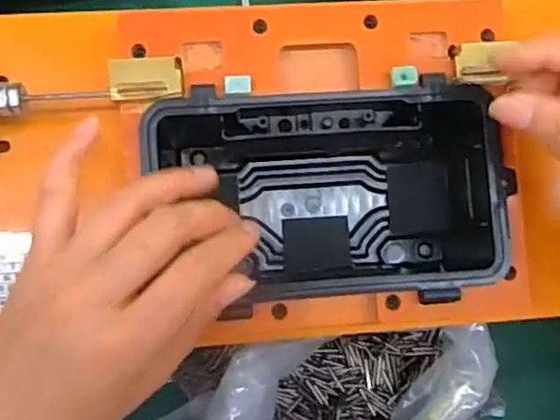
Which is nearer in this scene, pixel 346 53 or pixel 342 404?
pixel 346 53

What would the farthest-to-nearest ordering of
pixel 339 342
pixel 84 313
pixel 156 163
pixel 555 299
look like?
pixel 339 342 → pixel 555 299 → pixel 156 163 → pixel 84 313

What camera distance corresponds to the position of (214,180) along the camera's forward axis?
1.002ft

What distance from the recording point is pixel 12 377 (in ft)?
0.863

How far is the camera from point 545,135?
0.838 ft

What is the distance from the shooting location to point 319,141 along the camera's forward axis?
367 millimetres

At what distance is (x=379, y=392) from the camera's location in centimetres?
39.3

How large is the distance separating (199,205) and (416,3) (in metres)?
0.152

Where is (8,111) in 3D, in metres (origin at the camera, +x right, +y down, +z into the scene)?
(-0.127, -0.046, 0.298)

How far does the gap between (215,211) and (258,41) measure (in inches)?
3.55

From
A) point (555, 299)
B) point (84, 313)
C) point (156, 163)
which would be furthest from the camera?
point (555, 299)

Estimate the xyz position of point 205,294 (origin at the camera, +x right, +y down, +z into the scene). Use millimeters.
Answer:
(-31, 36, 268)

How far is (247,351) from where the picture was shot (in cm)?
36.5

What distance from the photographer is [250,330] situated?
0.304m

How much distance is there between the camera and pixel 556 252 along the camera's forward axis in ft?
1.195

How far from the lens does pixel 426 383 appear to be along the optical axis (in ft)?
1.229

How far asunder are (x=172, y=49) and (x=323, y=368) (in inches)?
8.52

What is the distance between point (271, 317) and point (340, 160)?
11.6 cm

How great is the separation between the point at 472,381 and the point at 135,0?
0.320m

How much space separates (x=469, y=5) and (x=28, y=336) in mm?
261

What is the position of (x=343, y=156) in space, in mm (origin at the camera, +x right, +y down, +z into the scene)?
(38, -33, 376)

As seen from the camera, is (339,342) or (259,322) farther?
(339,342)

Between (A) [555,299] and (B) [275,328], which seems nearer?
(B) [275,328]
